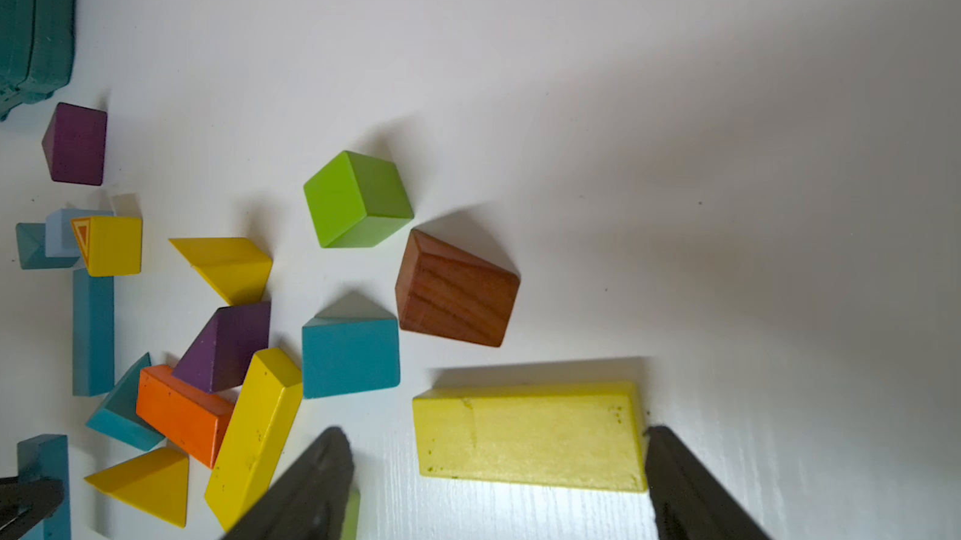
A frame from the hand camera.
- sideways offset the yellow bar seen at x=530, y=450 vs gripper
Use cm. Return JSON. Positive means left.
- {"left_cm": -1.4}
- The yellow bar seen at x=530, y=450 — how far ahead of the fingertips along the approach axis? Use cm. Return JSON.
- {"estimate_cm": 3.4}
